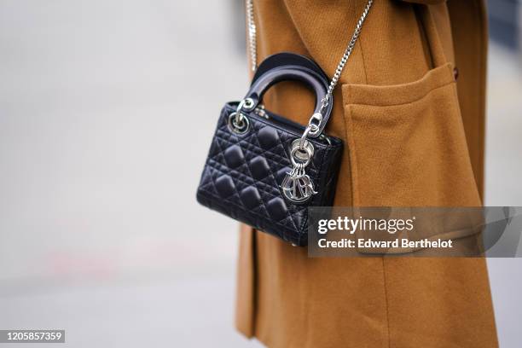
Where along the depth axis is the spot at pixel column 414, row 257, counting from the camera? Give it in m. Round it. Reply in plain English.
The distance from the camera to the spot at pixel column 414, row 257 is 1.33 metres.
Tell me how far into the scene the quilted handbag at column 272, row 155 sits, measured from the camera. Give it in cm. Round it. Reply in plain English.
The quilted handbag at column 272, row 155 sits 130 centimetres from the camera.
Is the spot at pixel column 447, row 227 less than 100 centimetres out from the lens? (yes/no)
No
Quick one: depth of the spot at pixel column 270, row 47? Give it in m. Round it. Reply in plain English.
The range from the camera to the spot at pixel column 270, row 47 is 1.36 metres.
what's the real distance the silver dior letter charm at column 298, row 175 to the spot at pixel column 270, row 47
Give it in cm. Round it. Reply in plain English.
The distance from the silver dior letter charm at column 298, row 175 to the spot at pixel column 270, row 47 is 22 centimetres.
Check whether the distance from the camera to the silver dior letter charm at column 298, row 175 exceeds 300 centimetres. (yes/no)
No
